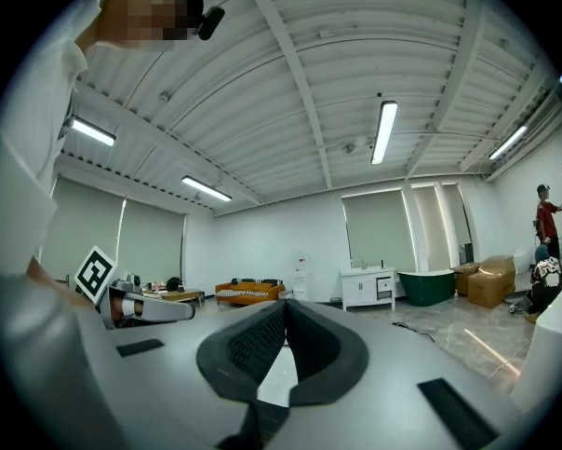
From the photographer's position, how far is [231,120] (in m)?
1.60

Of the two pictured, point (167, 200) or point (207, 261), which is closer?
point (167, 200)

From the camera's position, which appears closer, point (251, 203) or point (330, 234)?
point (330, 234)

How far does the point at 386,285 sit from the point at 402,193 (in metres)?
2.31

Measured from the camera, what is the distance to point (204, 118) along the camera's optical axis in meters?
1.49

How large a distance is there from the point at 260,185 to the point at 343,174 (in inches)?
78.52

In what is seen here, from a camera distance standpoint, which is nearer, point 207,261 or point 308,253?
point 308,253

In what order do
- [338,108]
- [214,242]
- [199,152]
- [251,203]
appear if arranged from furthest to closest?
[214,242]
[251,203]
[199,152]
[338,108]

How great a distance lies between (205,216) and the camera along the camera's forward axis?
14.548 ft

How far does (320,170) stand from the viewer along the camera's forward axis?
2862 millimetres

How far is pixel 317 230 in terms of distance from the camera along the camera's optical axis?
132.38 inches

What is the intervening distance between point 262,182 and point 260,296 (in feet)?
8.63

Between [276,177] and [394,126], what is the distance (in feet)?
7.99

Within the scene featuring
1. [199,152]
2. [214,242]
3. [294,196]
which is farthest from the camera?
[214,242]

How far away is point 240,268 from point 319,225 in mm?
2611

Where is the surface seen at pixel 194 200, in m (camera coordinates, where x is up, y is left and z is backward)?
(0.758, 2.635, -3.914)

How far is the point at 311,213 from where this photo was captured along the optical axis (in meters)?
3.52

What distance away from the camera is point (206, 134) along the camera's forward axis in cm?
175.8

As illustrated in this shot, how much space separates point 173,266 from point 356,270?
470.9 cm

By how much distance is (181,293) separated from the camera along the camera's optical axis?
2705 millimetres

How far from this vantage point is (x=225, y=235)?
4.47 m

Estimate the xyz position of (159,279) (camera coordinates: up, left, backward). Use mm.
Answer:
(-1416, 3243, -2901)

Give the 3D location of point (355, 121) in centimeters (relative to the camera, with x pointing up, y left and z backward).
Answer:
(149.5, -105.4, -160.8)
